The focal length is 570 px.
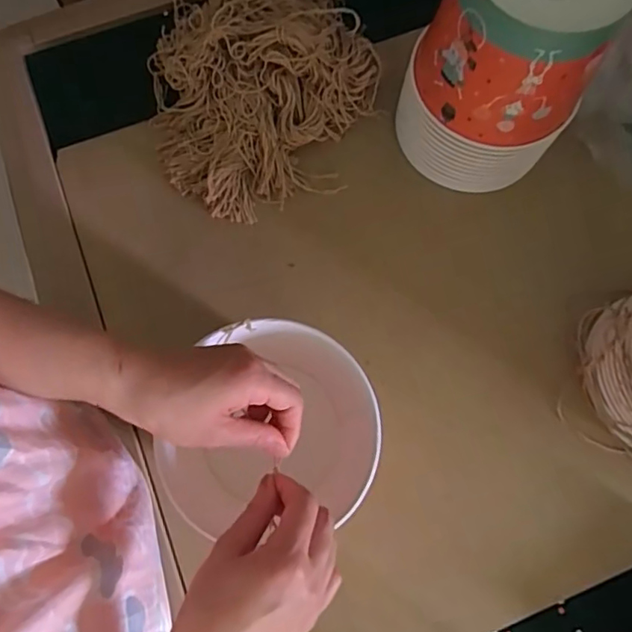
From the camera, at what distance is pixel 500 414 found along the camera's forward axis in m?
0.56

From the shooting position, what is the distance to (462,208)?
1.981ft

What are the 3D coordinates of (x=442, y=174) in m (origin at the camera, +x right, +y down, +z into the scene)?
(0.131, -0.148, 0.587)

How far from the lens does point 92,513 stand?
38.4cm

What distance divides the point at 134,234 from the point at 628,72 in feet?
1.73

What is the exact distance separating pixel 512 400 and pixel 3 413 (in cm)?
44.7

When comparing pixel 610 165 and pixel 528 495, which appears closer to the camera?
pixel 528 495

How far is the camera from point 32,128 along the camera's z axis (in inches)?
26.41

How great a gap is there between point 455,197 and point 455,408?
0.22 m

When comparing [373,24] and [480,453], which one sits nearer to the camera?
[480,453]

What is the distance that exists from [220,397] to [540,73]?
344mm

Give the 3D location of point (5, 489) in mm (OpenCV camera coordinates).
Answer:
(-162, 91, 294)

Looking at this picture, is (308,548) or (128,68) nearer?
(308,548)

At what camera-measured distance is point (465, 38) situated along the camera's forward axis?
443mm

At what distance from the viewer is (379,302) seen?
0.58 meters

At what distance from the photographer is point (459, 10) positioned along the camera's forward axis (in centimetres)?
43.7

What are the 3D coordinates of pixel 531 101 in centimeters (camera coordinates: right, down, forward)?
(17.7, -17.7, 46.5)

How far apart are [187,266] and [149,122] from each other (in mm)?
172

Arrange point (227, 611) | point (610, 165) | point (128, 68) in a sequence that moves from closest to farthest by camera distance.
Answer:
point (227, 611) → point (610, 165) → point (128, 68)

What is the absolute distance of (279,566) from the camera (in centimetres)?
32.0

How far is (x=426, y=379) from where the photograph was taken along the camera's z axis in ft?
1.87

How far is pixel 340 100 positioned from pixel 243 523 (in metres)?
0.43

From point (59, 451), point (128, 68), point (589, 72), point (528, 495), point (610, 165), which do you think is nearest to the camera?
point (59, 451)
